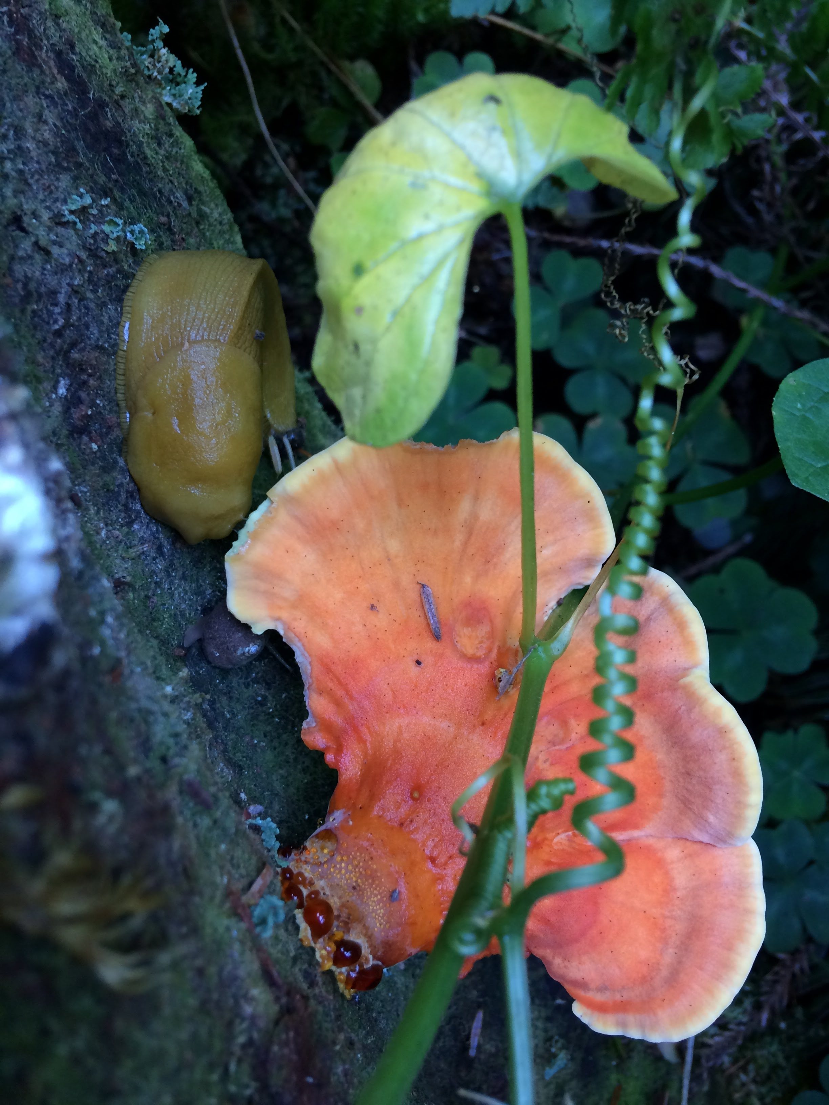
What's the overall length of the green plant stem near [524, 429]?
3.5 inches
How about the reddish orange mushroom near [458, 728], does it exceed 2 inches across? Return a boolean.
true
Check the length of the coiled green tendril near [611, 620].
6.6 inches
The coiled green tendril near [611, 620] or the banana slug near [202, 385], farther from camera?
the banana slug
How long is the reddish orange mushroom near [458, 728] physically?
6.0 inches
